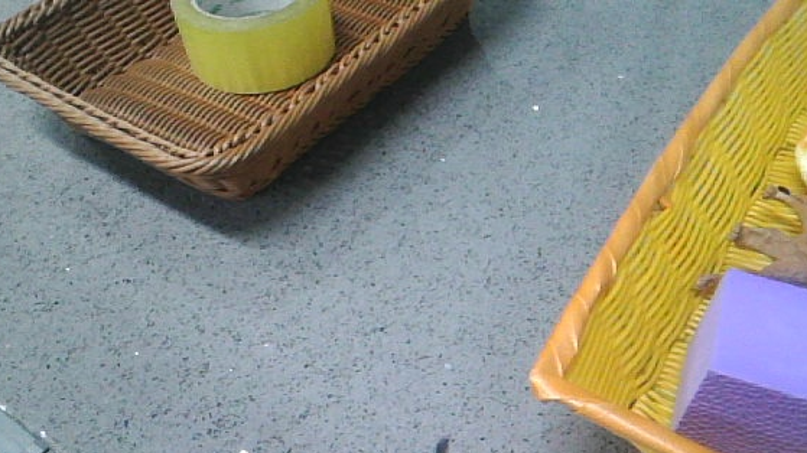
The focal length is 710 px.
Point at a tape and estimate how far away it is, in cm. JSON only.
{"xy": [251, 36], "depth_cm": 47.7}
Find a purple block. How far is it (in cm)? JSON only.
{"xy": [777, 375], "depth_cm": 27.5}
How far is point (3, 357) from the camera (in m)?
0.400
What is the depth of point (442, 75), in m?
0.539
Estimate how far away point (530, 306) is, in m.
0.399
